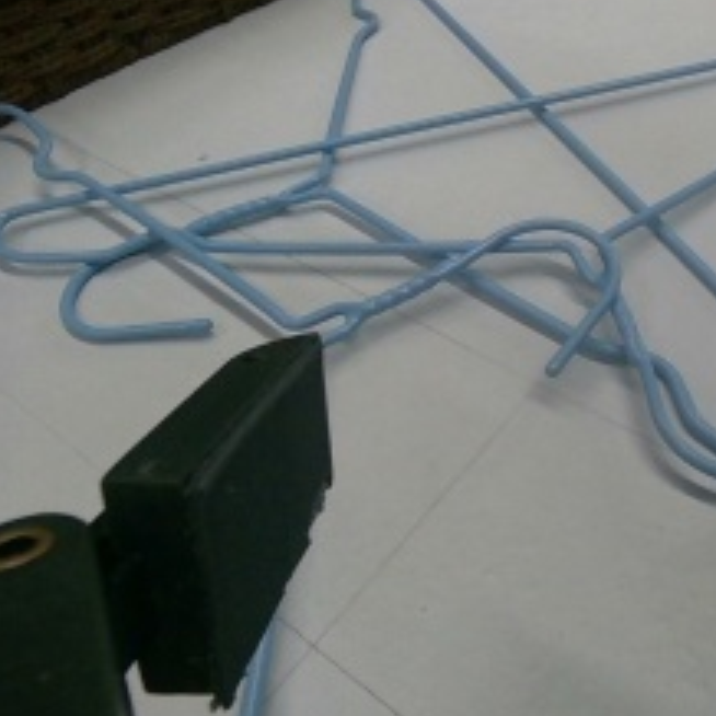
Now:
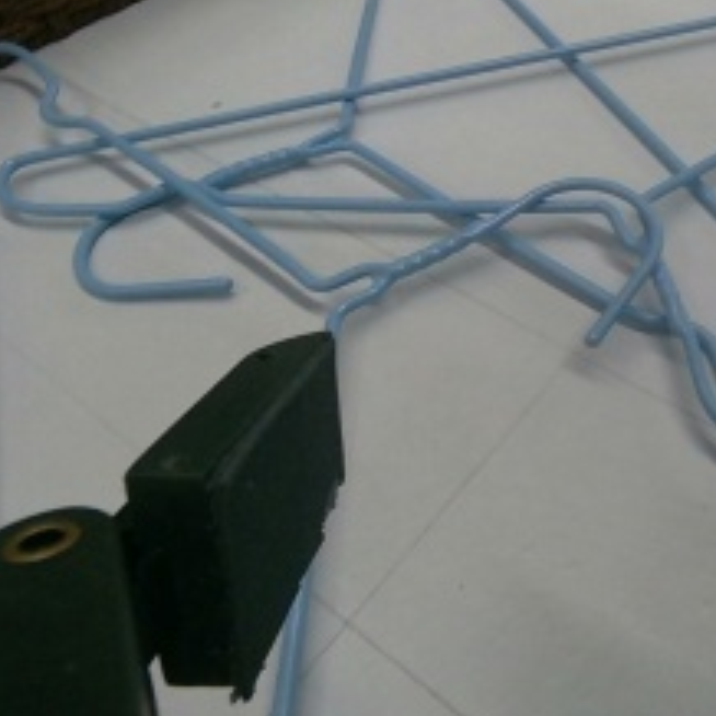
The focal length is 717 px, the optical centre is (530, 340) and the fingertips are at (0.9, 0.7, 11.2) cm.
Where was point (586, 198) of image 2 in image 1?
[549, 238]
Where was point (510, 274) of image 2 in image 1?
[478, 311]
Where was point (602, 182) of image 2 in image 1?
[565, 222]
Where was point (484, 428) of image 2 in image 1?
[449, 457]
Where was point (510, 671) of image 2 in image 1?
[470, 690]
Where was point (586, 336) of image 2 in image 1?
[547, 366]
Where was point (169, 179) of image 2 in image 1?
[154, 227]
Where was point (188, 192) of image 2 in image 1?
[172, 239]
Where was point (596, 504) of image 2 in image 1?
[555, 526]
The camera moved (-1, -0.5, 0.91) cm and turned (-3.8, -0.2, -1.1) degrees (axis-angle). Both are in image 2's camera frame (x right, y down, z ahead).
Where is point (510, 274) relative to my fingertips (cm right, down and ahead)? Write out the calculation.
Match in image 1: (478, 311)
Lens distortion: small
Without the rotation = (478, 311) rotated by (3.8, 0.2, 1.1) degrees = (481, 262)
Disparity in x = 481 − 510 = -29 px
Pixels from centre = 481 − 530 = -49 px
Depth = (focal length × move right − pixels from centre × move ahead) / disparity = (717 × (-1) − (-49) × 0.91) / (-29) = (-717 − (-44.59)) / (-29) = -672.41 / (-29) = 23.2 cm
Right of the camera = (x − centre x) × depth / focal length = (510 − 530) × 23.2 / 717 = -0.6 cm
Down from the camera = (y − centre y) × depth / focal length = (274 − 340) × 23.2 / 717 = -2.1 cm
Offset = (right, down, depth) − fingertips = (-0.6, -2.1, 23.2) − (0.9, 0.7, 11.2) = (-1.5, -2.8, 12.0) cm
Between the fingers? no
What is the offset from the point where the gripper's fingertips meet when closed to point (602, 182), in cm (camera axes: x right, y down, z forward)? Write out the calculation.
Match in image 1: (565, 222)
Lens distortion: small
Without the rotation = (565, 222) rotated by (3.8, 0.2, 1.1) degrees = (571, 173)
Disparity in x = 571 − 602 = -31 px
Pixels from centre = 571 − 530 = 41 px
Depth = (focal length × move right − pixels from centre × move ahead) / disparity = (717 × (-1) − 41 × 0.91) / (-31) = (-717 − 37.31) / (-31) = -754.31 / (-31) = 24.3 cm
Right of the camera = (x − centre x) × depth / focal length = (602 − 530) × 24.3 / 717 = 2.4 cm
Down from the camera = (y − centre y) × depth / focal length = (182 − 340) × 24.3 / 717 = -5.4 cm
Offset = (right, down, depth) − fingertips = (2.4, -5.4, 24.3) − (0.9, 0.7, 11.2) = (1.5, -6.1, 13.1) cm
Between the fingers? no
